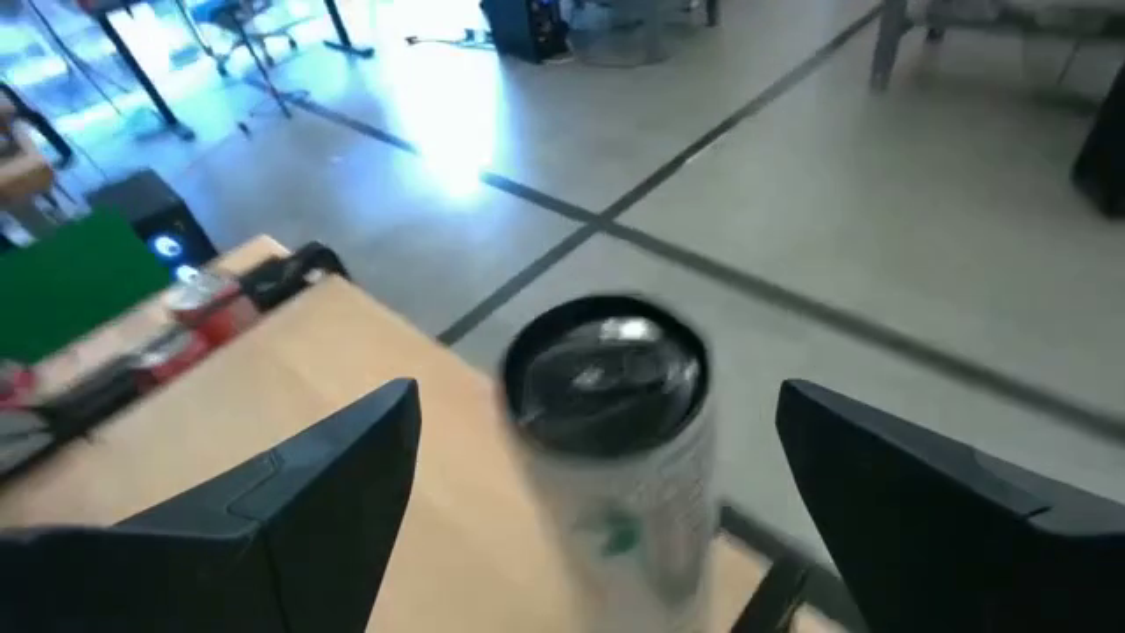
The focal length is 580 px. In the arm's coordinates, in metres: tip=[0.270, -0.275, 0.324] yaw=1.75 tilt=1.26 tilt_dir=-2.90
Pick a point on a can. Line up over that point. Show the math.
Can: at (612, 438)
Going straight down, the gripper lands at: (637, 523)
Error right in the picture ≈ -0.003 m
Error up in the picture ≈ 0.013 m
Picture right, in the arm's axes = (cos(yaw), sin(yaw)) = (cos(1.75), sin(1.75)) = (-0.178, 0.984)
Picture up, in the arm's axes = (-sin(yaw), cos(yaw)) = (-0.984, -0.178)
Move = error right × picture right + error up × picture up = -0.003 × (-0.178, 0.984) + 0.013 × (-0.984, -0.178) = (-0.012, -0.005) m
Target = tip + move = (0.270, -0.275) + (-0.012, -0.005) = (0.258, -0.280) m
Length of the move = √((-0.012)² + (-0.005)²) = 0.013 m
Lined up already (within 0.02 m)? 0.013 < 0.02, so yes
